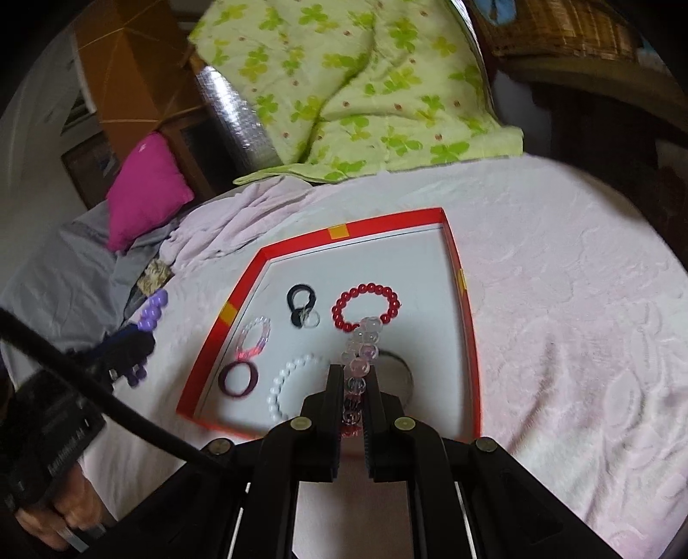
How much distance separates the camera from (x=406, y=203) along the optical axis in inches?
15.58

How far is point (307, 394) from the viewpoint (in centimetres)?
21.0

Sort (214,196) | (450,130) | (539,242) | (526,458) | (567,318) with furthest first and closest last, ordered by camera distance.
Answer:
(214,196) → (450,130) → (539,242) → (567,318) → (526,458)

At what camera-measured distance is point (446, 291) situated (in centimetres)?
23.6

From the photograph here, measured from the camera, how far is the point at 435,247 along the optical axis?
0.283 metres

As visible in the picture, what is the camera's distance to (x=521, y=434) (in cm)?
13.3

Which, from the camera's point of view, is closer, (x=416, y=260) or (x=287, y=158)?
(x=416, y=260)

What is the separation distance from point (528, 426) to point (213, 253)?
2.183 ft

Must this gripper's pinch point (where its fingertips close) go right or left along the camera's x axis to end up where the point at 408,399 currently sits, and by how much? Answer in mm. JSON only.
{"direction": "right", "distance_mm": 42}

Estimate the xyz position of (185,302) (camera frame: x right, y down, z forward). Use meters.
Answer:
(-0.309, 0.000, 0.432)

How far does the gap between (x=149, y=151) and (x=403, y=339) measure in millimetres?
999

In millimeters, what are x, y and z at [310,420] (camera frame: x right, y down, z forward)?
(-13, 39, 81)

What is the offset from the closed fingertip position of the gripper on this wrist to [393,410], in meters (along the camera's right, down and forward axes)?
(0.015, 0.002, -0.040)

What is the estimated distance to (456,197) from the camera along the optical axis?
14.37 inches

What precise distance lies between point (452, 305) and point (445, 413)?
9.9 centimetres

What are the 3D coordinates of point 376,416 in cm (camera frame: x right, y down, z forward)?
(1.0, 3.9, 8.4)

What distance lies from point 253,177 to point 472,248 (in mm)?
664

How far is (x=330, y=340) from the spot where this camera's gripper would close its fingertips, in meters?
0.114

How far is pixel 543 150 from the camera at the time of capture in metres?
0.648

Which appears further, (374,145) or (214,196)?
(214,196)

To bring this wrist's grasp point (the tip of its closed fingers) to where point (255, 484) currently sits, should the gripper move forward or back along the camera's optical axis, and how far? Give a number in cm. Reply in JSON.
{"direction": "back", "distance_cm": 7.8}

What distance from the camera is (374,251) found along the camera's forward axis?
312mm

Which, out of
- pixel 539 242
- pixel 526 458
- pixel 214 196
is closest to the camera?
pixel 526 458

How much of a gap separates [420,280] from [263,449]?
0.223m

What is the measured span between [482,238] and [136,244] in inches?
37.21

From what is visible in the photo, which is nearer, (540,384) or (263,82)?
(540,384)

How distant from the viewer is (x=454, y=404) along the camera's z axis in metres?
0.165
